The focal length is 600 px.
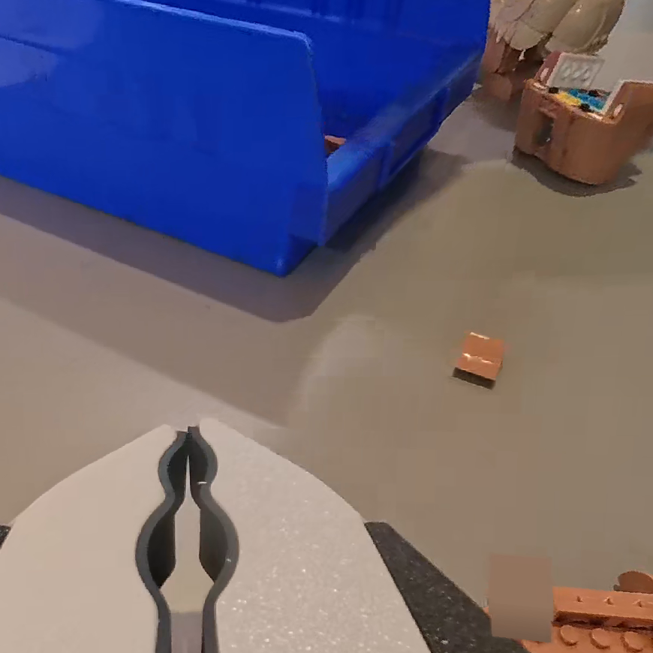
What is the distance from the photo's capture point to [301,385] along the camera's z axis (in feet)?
0.830

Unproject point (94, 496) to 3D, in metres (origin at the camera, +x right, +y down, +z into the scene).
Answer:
(-0.038, 0.028, 0.092)

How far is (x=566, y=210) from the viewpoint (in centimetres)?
39.4

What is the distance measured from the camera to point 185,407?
9.16 inches

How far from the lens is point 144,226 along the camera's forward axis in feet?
1.076

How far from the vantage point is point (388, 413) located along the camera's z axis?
0.812 feet

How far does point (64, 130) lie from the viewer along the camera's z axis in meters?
0.312

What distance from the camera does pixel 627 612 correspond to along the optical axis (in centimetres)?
17.0

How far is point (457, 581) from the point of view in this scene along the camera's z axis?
7.56 inches

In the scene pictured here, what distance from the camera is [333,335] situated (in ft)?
0.921
